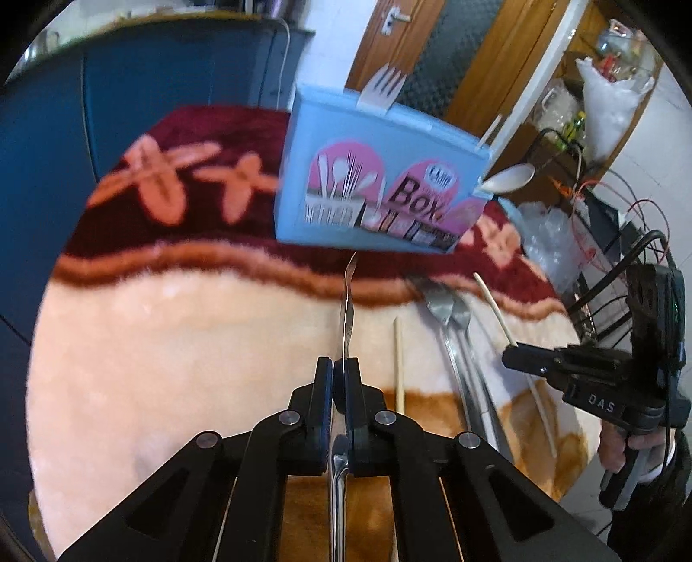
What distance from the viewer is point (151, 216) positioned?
0.175 m

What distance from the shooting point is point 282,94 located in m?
1.093

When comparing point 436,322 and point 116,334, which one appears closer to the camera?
point 116,334

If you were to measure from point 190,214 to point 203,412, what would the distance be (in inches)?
6.11

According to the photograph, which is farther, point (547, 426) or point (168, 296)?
point (547, 426)

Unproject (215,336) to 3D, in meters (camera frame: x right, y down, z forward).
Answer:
(-0.073, 0.024, 0.142)

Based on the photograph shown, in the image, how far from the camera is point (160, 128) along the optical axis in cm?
25.2

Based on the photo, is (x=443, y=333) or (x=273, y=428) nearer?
(x=273, y=428)

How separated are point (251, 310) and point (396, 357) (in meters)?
0.098

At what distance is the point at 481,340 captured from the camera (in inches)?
7.99

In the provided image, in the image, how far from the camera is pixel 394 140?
14.7cm

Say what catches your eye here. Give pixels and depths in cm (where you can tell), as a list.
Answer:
- wooden door (498, 56)
- metal spoon (348, 303)
- box (381, 190): 17.9 cm

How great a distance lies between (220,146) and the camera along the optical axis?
25.6 cm

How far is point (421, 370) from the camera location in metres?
0.171

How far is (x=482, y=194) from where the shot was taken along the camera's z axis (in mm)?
206

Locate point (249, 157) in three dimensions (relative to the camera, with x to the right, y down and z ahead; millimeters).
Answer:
(-101, -154, 256)

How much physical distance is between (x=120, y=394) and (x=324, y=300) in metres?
0.145

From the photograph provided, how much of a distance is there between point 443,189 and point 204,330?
0.196 m
